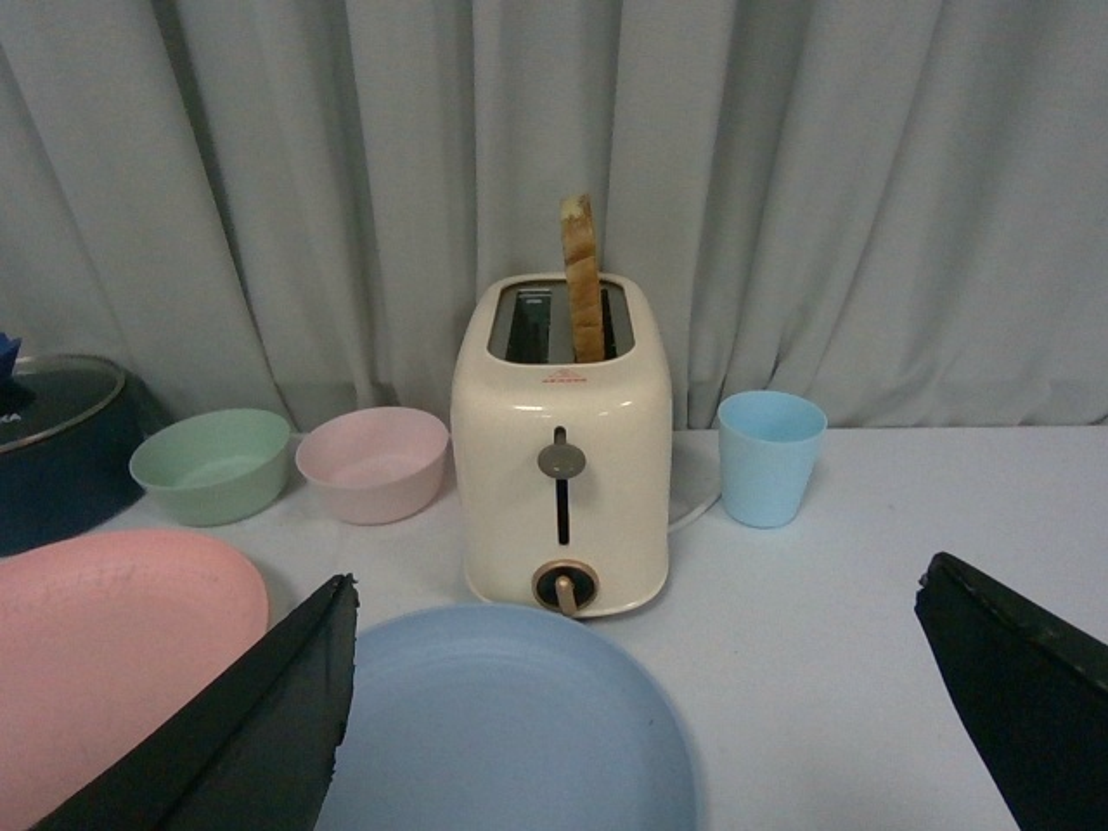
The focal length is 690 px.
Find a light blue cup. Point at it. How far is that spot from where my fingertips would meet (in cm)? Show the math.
Where the fingertips would meet: pixel (609, 578), depth ≈ 10.0 cm
Light blue cup: pixel (752, 459), depth ≈ 47.5 cm
Ahead = object depth − fingertip depth = 47.5 − 10.0 = 37.5 cm
Right of the fingertips ≈ 12.8 cm
Down from the fingertips ≈ 0.2 cm
Total distance = √(ahead² + right² + down²) = √(37.5² + 12.8² + 0.2²) = 39.6 cm
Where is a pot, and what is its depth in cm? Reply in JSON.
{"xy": [71, 433], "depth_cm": 49.3}
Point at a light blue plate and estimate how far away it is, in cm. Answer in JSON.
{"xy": [502, 717], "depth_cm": 36.9}
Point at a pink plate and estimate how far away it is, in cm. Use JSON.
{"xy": [122, 622], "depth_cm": 44.0}
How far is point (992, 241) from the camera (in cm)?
50.9
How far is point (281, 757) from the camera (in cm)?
7.9
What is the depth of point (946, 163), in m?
0.486
